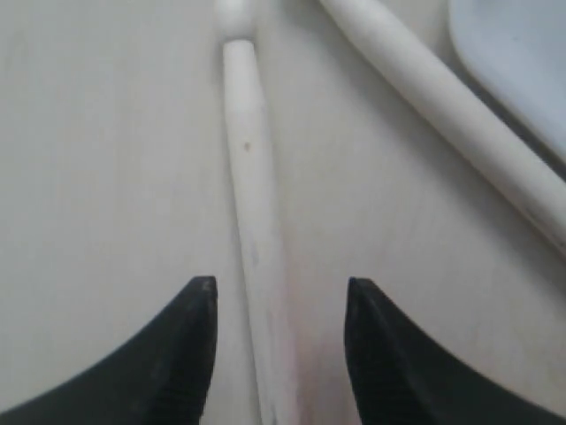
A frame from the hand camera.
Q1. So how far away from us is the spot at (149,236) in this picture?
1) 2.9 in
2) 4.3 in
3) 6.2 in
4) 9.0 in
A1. 3)

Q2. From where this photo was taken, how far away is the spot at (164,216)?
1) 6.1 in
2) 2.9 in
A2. 1)

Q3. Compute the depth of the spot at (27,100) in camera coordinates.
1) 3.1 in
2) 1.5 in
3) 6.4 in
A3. 3)

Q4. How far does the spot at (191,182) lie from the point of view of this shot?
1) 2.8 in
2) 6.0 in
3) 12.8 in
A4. 2)

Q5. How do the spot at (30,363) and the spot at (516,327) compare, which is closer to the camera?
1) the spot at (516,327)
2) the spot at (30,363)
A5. 1)

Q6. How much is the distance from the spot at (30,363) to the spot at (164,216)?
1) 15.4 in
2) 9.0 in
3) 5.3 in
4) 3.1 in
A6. 4)

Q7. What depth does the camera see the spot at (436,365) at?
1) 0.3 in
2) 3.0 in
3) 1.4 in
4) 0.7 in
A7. 2)

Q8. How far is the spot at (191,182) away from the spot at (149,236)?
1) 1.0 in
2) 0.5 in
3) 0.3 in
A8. 1)

